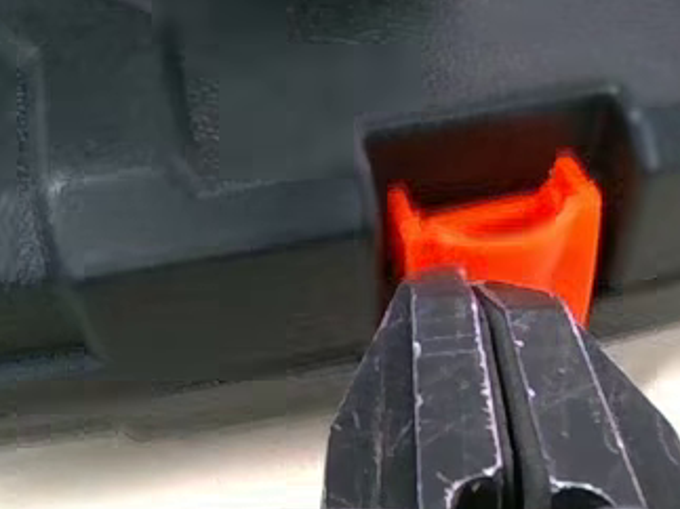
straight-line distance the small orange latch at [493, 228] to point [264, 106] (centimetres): 3.5
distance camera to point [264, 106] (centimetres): 11.3
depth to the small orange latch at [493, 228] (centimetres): 11.5
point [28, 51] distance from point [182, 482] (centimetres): 6.9
